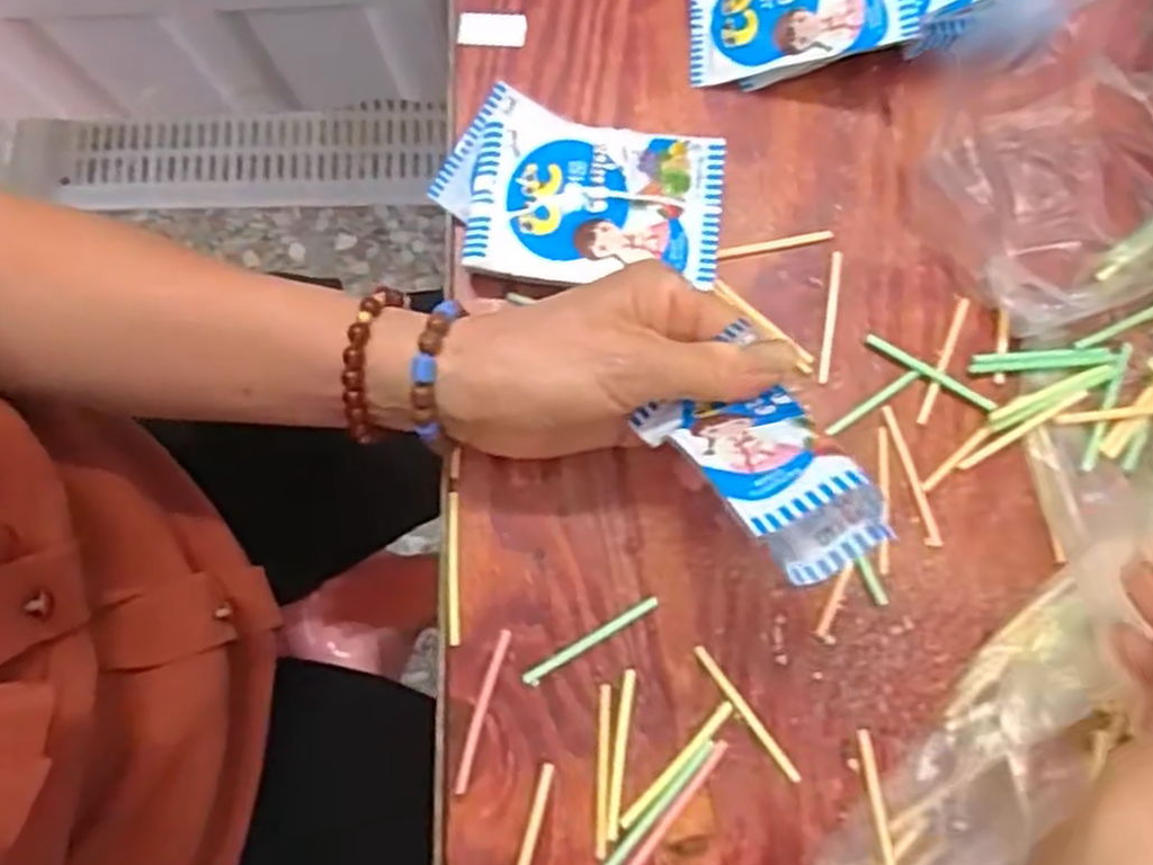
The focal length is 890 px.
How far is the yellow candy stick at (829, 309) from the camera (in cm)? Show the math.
Opposite edges: (839, 251), (821, 384)
Physical size ≈ 6.0 cm
Size in the image = √((839 − 821)² + (384 − 251)²) = 134 px
Depth = focal length × physical size / size in the image = 890 × 6.0 / 134 = 39.9 cm
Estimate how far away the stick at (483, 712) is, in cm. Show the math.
Opposite edges: (504, 629), (456, 796)
Physical size ≈ 6.9 cm
Size in the image = √((504 − 456)² + (796 − 629)²) = 174 px
Depth = focal length × physical size / size in the image = 890 × 6.9 / 174 = 35.3 cm
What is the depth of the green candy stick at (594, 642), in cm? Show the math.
Opposite edges: (523, 684), (657, 598)
Physical size ≈ 6.5 cm
Size in the image = √((657 − 523)² + (684 − 598)²) = 159 px
Depth = focal length × physical size / size in the image = 890 × 6.5 / 159 = 36.4 cm
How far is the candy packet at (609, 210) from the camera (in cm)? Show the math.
Opposite edges: (469, 199), (722, 199)
Physical size ≈ 11.3 cm
Size in the image = 722 − 469 = 253 px
Depth = focal length × physical size / size in the image = 890 × 11.3 / 253 = 39.8 cm
